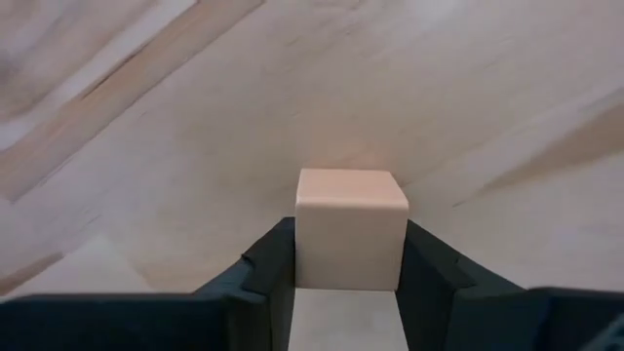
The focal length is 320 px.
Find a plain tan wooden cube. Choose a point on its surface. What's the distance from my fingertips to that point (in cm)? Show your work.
Where the fingertips would meet: pixel (343, 233), depth ~ 11.0 cm
Plain tan wooden cube: pixel (352, 209), depth ~ 8.4 cm
Forward = object depth - fingertip depth = 8.4 - 11.0 = -2.6 cm
Right of the fingertips ~ 0.0 cm
Down from the fingertips ~ -1.1 cm
Distance = sqrt(forward**2 + right**2 + down**2) = sqrt((-2.6)**2 + 0.0**2 + (-1.1)**2) = 2.8 cm
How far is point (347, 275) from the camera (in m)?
0.09
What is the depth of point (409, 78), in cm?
10.5
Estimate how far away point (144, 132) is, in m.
0.11
